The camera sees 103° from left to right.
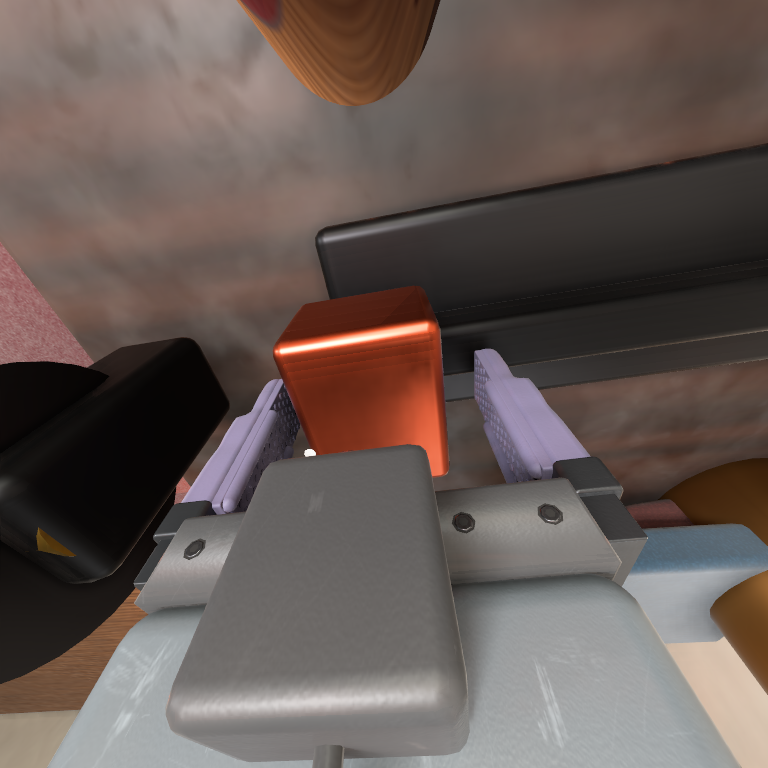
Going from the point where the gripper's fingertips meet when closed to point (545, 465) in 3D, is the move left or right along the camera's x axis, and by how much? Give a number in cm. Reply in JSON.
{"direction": "right", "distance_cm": 4.6}

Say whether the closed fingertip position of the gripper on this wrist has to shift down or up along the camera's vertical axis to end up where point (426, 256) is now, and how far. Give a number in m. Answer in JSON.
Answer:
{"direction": "up", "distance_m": 0.073}

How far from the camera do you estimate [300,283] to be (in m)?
0.19

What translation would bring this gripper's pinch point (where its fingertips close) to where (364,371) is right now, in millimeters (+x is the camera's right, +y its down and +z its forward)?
(-6, -6, -51)

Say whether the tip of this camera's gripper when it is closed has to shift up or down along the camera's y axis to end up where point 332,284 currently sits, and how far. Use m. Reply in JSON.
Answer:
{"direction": "up", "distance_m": 0.060}

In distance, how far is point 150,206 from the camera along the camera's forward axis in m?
0.17

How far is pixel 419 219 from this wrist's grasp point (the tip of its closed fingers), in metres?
0.09

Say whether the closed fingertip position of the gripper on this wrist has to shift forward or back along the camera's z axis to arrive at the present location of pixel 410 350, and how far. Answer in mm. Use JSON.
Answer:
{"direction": "back", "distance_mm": 56}

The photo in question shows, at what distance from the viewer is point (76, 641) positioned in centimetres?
10.9

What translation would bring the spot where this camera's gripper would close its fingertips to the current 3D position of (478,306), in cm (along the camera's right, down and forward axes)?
(5.3, -4.4, 0.8)

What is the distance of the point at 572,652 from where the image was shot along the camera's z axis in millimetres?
44

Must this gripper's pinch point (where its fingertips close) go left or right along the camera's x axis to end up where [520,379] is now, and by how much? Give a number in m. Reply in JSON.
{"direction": "right", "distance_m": 0.055}

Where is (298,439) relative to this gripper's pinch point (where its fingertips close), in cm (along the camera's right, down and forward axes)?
(-7.2, 4.6, 10.0)

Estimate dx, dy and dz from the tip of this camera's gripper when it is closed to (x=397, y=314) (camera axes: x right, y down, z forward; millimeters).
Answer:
(6, -27, -51)

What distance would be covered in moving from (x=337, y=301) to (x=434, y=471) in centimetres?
8.7

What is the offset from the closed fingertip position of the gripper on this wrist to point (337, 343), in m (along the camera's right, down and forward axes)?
(-0.015, -0.015, -0.057)

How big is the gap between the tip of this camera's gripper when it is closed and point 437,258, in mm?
79

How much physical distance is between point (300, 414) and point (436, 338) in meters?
0.06

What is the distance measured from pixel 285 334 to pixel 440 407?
2.52 inches

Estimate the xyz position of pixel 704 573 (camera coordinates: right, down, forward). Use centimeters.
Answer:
(24.0, 14.2, 22.6)
